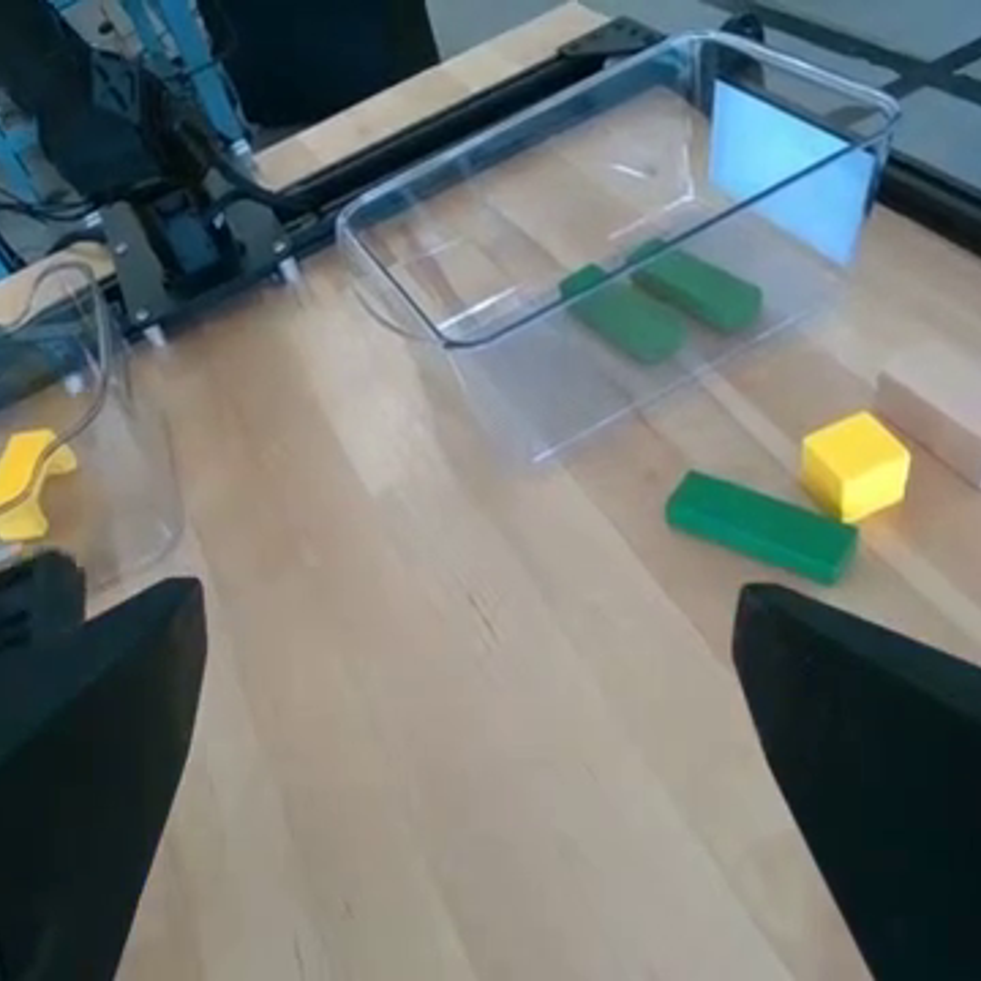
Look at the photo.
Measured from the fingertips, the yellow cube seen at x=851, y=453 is 12.4 inches away.
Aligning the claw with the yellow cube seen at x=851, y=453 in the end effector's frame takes 7.3 inches to the right and 2.4 inches down.
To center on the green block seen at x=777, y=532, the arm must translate right.
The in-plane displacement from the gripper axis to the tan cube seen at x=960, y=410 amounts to 9.1 inches to the right and 1.7 inches down.
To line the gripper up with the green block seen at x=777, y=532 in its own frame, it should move 6.2 inches to the right and 3.6 inches down.
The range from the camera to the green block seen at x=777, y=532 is 14.3 inches.
